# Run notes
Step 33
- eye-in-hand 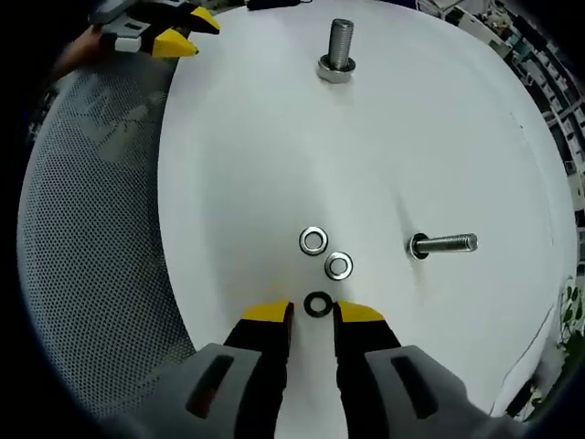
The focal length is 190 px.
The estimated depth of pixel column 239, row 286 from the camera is 125 millimetres.
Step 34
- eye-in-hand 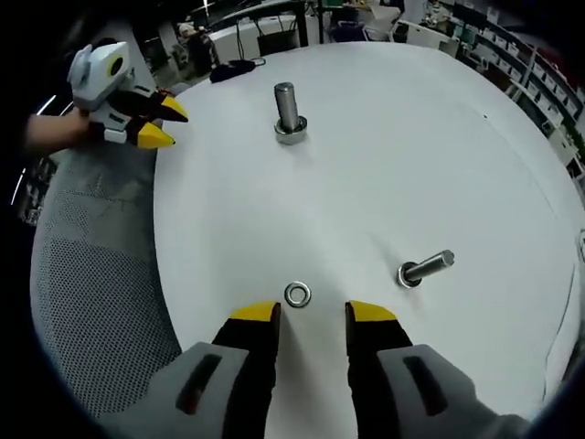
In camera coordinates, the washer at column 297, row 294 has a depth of 136 millimetres.
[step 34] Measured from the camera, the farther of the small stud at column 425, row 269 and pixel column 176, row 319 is pixel column 176, row 319.
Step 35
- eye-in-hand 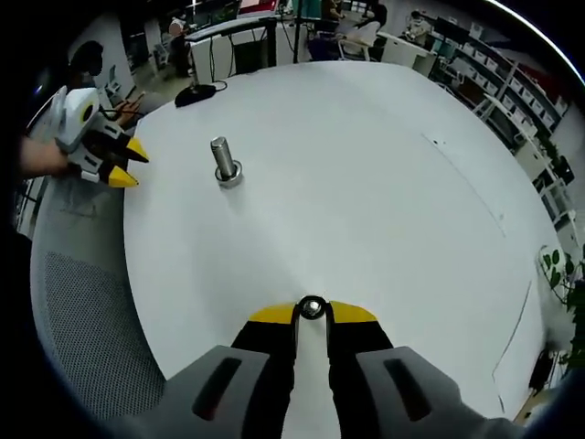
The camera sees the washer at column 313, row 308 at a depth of 121 millimetres.
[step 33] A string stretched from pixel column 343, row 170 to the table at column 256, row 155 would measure 68 millimetres.
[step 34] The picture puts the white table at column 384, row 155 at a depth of 188 millimetres.
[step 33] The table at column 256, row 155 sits 142 millimetres from the camera.
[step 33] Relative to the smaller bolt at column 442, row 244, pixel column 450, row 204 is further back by 41 millimetres.
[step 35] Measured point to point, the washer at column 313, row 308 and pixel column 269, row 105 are 371 millimetres apart.
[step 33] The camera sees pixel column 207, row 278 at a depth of 126 millimetres.
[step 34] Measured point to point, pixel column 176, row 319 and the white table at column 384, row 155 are 267 millimetres apart.
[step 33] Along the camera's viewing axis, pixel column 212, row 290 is 125 millimetres out.
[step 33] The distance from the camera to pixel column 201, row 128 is 149 millimetres.
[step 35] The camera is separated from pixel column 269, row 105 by 339 millimetres.
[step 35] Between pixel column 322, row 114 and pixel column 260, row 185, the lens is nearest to pixel column 260, row 185.
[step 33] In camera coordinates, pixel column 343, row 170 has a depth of 139 millimetres.
